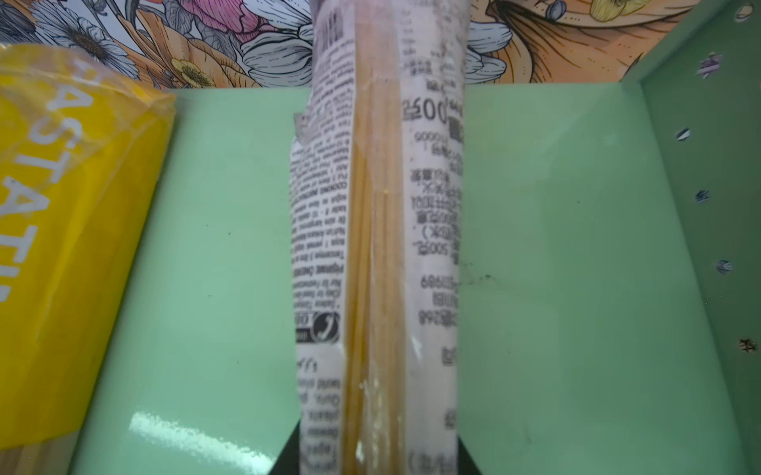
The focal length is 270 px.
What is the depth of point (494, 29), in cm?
26.3
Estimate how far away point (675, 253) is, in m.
0.124
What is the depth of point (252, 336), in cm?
11.5
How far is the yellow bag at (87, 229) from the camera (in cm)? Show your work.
Actual size ≈ 14.1 cm
Edge pixels: (87, 56), (87, 405)
Apparent size = 405 − 56 = 349 px
Depth = focal length × actual size ÷ apparent size = 270 × 14.1 ÷ 349 = 10.9 cm
